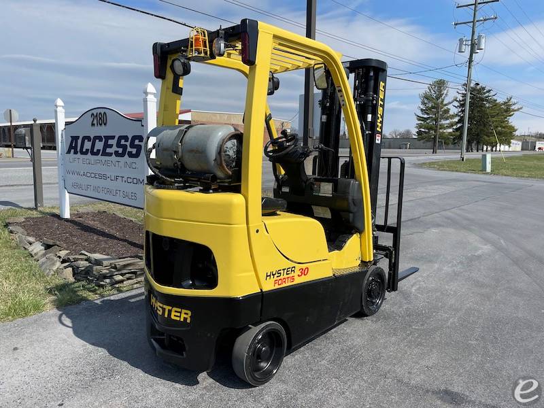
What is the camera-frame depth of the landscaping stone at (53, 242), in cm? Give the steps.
Edge pixels: (41, 240), (64, 246)
Actual size across the view ~ 38.1 cm
Size in pixels = sqrt((64 - 41)**2 + (246 - 240)**2) = 24 px
Focal length ~ 420 px
Depth = focal length * actual size / size in pixels = 420 * 38.1 / 24 = 666.8 cm
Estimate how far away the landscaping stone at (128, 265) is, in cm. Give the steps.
Edge pixels: (113, 264), (143, 264)
Actual size across the view ~ 39.2 cm
Size in pixels = 143 - 113 = 30 px
Depth = focal length * actual size / size in pixels = 420 * 39.2 / 30 = 548.8 cm
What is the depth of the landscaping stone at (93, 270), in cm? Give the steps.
Edge pixels: (84, 268), (102, 271)
Actual size across the view ~ 22.8 cm
Size in pixels = sqrt((102 - 84)**2 + (271 - 268)**2) = 18 px
Depth = focal length * actual size / size in pixels = 420 * 22.8 / 18 = 532.0 cm
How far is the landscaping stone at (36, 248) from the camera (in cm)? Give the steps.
Edge pixels: (29, 253), (42, 243)
Actual size across the view ~ 25.4 cm
Size in pixels = sqrt((42 - 29)**2 + (253 - 243)**2) = 16 px
Depth = focal length * actual size / size in pixels = 420 * 25.4 / 16 = 666.8 cm
